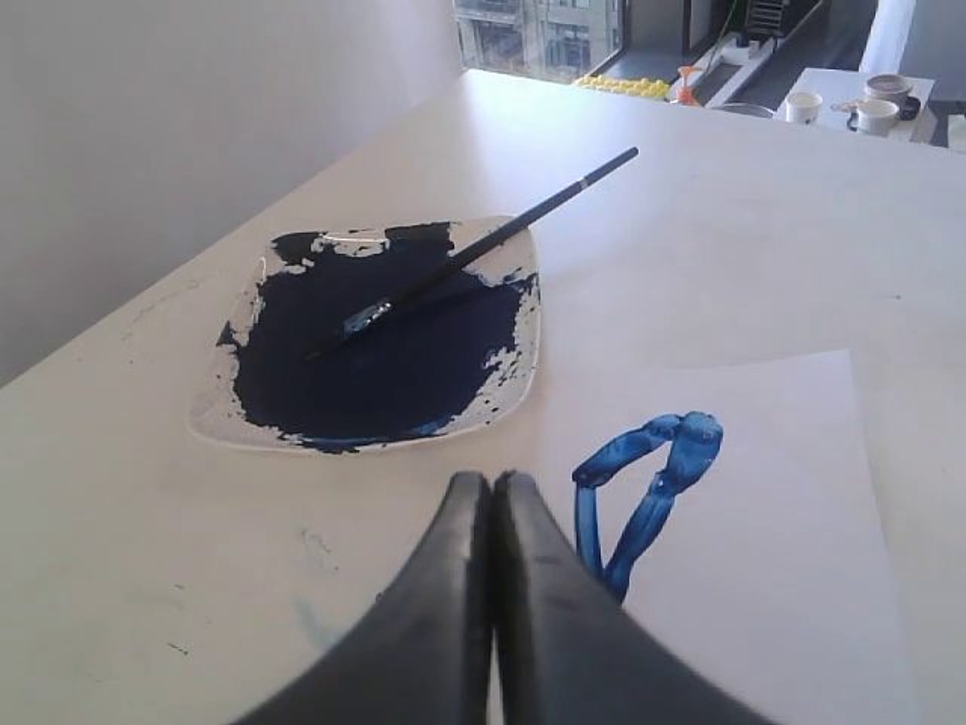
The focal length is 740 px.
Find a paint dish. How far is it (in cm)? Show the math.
Location: (444, 366)
Edge pixels: (215, 351), (537, 326)
Size in pixels = √((537 - 215)² + (351 - 326)²) = 323 px
Physical size ≈ 23.0 cm
Depth = focal length × physical size / size in pixels = 740 × 23.0 / 323 = 52.7 cm
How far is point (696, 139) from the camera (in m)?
0.732
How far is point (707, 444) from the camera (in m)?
0.440
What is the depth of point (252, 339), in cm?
54.1
